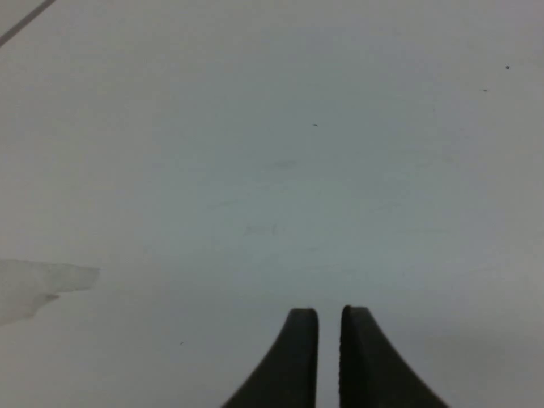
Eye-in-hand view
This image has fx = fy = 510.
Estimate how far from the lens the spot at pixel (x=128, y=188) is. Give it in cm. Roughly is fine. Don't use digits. Thirty-two centimetres
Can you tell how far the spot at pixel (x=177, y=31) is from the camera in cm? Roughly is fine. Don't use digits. Forty-seven centimetres
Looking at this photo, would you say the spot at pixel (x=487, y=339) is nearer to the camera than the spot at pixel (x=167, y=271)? Yes
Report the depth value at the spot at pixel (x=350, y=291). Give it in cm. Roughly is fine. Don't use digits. Twenty-six centimetres
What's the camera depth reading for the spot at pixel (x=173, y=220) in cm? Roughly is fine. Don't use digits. Thirty centimetres
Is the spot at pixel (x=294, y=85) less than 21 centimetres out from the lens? No
